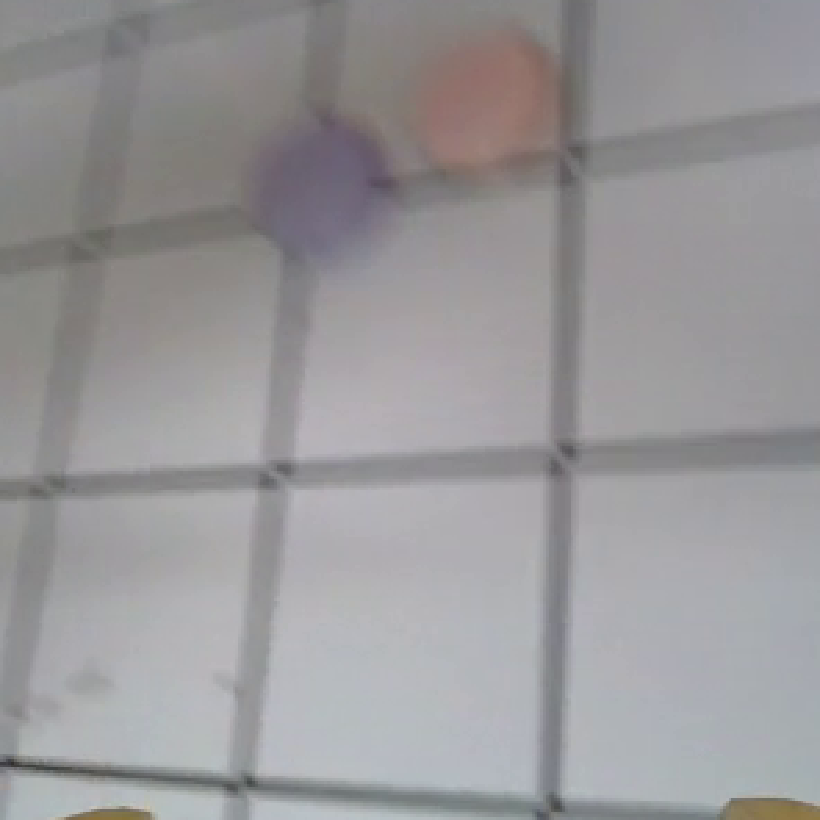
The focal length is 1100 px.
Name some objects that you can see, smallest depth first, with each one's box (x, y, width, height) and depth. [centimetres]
pink round object: [416, 25, 144, 150]; 35.4 cm
purple round object: [252, 119, 136, 139]; 37.1 cm

